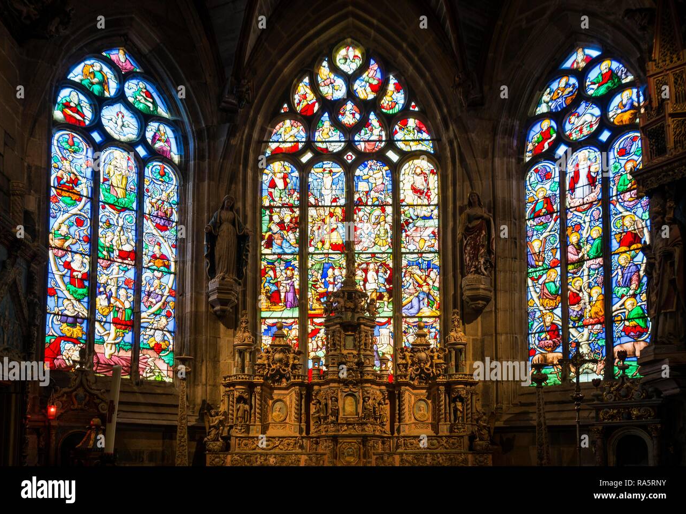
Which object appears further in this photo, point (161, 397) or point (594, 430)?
point (161, 397)

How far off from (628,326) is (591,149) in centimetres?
370

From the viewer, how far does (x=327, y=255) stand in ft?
65.5

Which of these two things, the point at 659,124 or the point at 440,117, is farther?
the point at 440,117

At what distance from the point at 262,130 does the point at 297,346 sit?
476 centimetres

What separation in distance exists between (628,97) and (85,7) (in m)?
10.5

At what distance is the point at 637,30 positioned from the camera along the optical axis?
1678 cm

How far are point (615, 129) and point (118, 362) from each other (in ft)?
34.2

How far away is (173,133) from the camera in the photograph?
2021 centimetres

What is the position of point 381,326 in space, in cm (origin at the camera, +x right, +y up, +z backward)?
(78, -143, -1948)

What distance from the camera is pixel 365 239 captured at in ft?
65.9

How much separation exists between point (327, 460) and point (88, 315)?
5.34m

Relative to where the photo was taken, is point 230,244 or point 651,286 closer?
point 651,286

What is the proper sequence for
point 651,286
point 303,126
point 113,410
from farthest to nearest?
1. point 303,126
2. point 651,286
3. point 113,410

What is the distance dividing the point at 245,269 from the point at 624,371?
7566 millimetres

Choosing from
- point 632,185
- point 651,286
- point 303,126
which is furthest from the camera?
point 303,126

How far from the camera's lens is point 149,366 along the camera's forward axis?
18.5 metres

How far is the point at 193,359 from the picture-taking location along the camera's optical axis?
18.2 meters

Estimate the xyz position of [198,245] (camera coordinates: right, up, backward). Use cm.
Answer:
(-294, 24, -1941)

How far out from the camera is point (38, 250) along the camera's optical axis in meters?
15.6

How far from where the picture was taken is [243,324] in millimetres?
17220

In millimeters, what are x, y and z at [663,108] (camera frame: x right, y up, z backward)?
(4979, 2304, -14825)

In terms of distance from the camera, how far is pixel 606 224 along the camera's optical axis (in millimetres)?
17857
